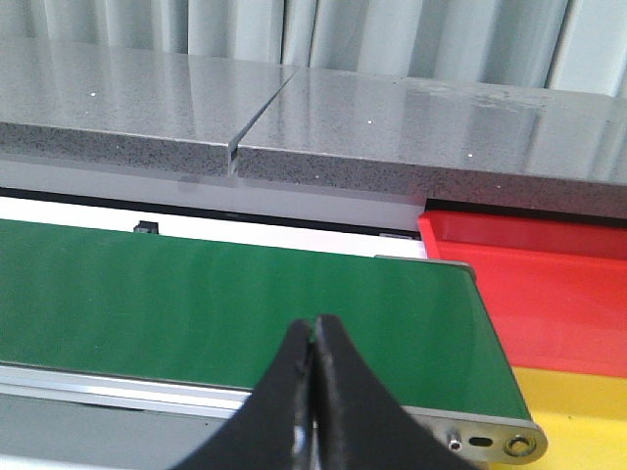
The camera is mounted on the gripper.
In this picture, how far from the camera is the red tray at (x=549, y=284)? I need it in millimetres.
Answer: 482
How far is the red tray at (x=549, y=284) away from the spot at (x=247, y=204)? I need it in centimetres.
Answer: 33.2
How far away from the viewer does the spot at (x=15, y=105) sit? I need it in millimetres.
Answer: 579
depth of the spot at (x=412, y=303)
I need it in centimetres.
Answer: 32.0
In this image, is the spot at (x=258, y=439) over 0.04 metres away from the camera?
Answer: Yes.
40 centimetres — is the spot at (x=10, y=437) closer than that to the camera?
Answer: Yes.
